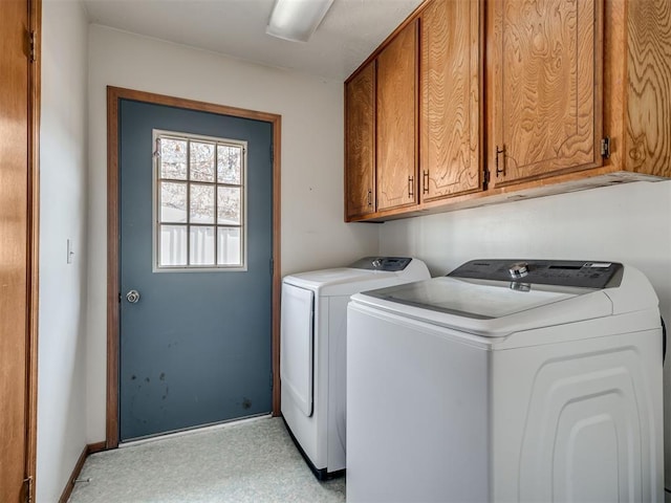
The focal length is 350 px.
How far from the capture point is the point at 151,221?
2.18 meters

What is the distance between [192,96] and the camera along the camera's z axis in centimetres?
228

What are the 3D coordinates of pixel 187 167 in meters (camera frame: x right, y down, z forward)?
(-0.97, -0.55, 2.28)

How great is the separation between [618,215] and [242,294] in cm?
208

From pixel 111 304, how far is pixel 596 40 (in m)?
2.56

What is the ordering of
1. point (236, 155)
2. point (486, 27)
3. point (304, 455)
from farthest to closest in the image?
1. point (236, 155)
2. point (304, 455)
3. point (486, 27)

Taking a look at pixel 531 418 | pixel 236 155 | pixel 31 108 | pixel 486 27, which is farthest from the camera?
pixel 236 155

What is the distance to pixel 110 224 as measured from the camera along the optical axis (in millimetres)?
2078

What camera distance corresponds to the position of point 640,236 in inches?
49.9

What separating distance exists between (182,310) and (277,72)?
5.89 ft

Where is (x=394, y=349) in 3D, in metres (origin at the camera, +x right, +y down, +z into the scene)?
(0.19, 0.32, 1.12)

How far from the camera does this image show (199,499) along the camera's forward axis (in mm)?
1685

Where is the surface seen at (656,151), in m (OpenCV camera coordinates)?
(1.02, -0.32, 1.11)

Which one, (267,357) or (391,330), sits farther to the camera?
(267,357)

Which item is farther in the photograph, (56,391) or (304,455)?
(304,455)

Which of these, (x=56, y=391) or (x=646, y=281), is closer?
(x=646, y=281)

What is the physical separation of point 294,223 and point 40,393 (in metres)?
1.66

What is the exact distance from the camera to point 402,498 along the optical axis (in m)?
1.09

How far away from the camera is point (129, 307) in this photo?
7.00 feet

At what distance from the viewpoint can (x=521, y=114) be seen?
4.35 feet

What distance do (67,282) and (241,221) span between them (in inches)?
41.2

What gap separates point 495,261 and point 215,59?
218 centimetres

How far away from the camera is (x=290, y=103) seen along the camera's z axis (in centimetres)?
256
